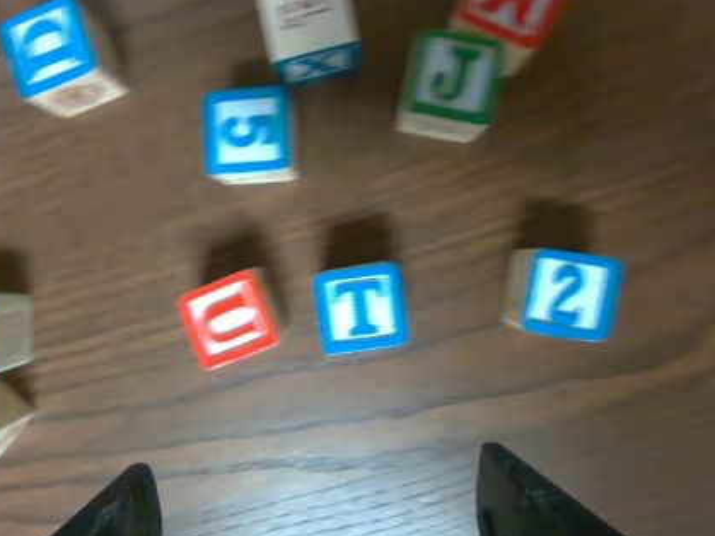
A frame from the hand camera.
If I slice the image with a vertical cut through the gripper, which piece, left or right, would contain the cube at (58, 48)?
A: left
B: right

A

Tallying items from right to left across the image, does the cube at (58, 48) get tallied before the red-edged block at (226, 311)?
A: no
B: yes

A

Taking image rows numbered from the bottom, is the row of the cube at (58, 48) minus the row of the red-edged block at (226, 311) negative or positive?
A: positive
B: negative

A

